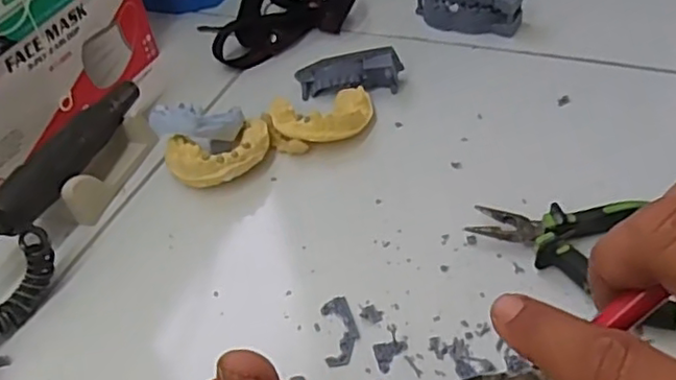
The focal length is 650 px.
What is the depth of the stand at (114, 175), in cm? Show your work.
Endpoints: (145, 117), (72, 215)
Physical size ≈ 8.3 cm
Size in pixels = sqrt((145 - 72)^2 + (215 - 117)^2) = 122 px
Distance from the camera = focal length * physical size / size in pixels = 650 * 8.3 / 122 = 44.2 cm
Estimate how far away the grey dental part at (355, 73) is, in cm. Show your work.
Endpoints: (300, 84), (404, 68)
Physical size ≈ 7.9 cm
Size in pixels = sqrt((404 - 300)^2 + (84 - 68)^2) = 105 px
Distance from the camera = focal length * physical size / size in pixels = 650 * 7.9 / 105 = 48.9 cm
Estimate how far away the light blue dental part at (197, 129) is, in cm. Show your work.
Endpoints: (148, 119), (243, 125)
Physical size ≈ 6.4 cm
Size in pixels = sqrt((243 - 148)^2 + (125 - 119)^2) = 95 px
Distance from the camera = focal length * physical size / size in pixels = 650 * 6.4 / 95 = 43.8 cm
